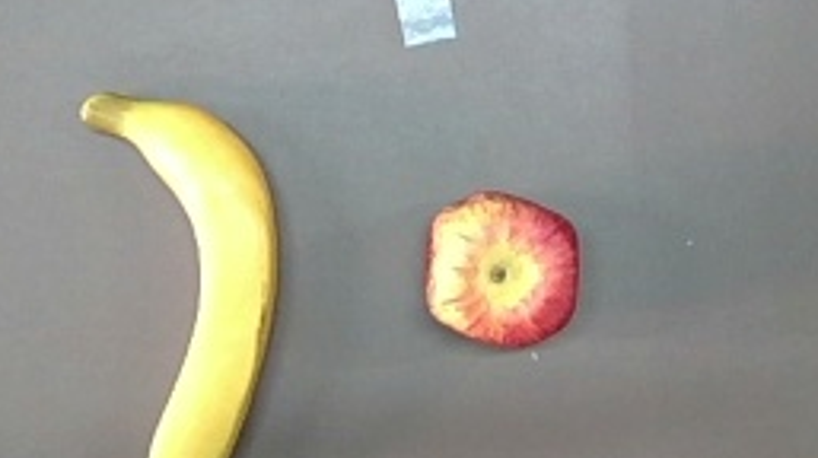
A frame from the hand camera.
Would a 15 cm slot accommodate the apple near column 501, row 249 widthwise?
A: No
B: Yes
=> B
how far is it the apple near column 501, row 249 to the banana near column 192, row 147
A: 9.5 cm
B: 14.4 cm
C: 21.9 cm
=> B
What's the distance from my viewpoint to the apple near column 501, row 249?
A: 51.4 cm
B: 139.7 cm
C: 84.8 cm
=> A
